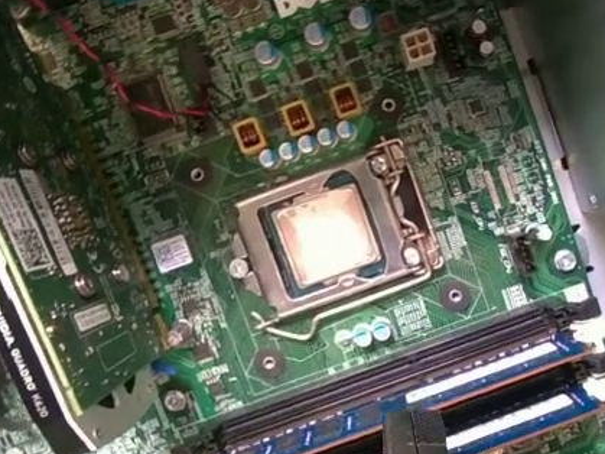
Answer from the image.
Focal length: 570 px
> Work out how far pixel x=519, y=367 is from the camera's viewpoint. Report lengths in millimetres.
184
> Is pixel x=566, y=94 less than 500 mm out from the lens? (yes/no)
yes
> Estimate the camera's range to pixel x=576, y=169. Report lengths in millimetres.
207
> Depth to pixel x=563, y=58, please. Report lengths in millimetres.
190
> If I'm looking through this camera, how far away is pixel x=439, y=232, in millimetres?
211
> What's the distance from my viewpoint to pixel x=113, y=369, in millimetres?
172
> How far does pixel x=243, y=185 lie from the point of view of this shot, in millimetres?
216
